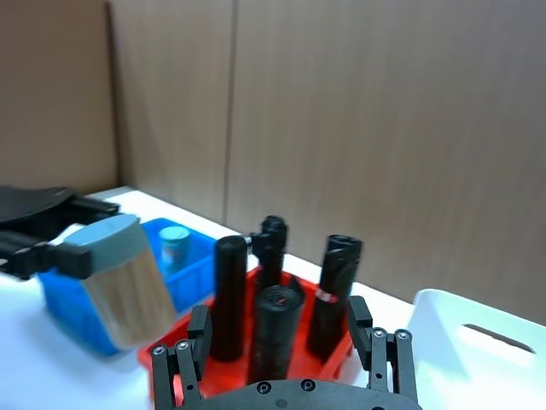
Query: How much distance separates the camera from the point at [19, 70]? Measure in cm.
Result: The z-distance from the camera to the point at [19, 70] is 69.4 cm.
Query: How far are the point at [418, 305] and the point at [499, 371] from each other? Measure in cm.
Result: The 3D distance between the point at [418, 305] and the point at [499, 371] comes to 13.1 cm.
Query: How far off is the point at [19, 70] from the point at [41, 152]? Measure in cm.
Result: As the crow flies, the point at [41, 152] to the point at [19, 70] is 17.8 cm.
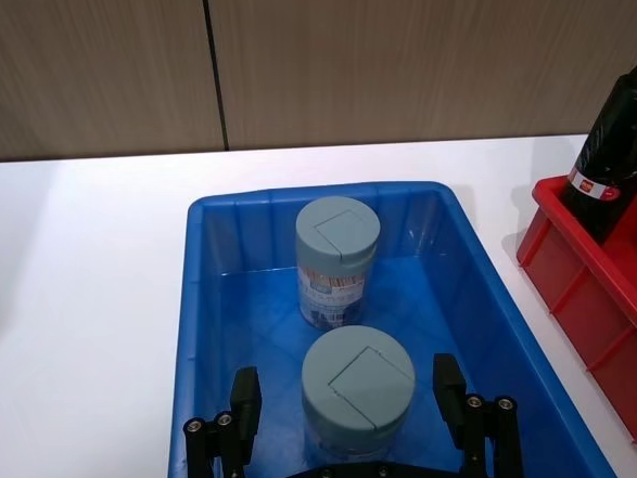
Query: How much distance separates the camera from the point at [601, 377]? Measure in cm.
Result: The z-distance from the camera to the point at [601, 377] is 26.8 cm.
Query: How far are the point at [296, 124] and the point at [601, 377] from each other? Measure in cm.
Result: The 3D distance between the point at [296, 124] and the point at [601, 377] comes to 32.7 cm.
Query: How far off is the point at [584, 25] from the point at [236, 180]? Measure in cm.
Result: As the crow flies, the point at [236, 180] to the point at [584, 25] is 36.9 cm.
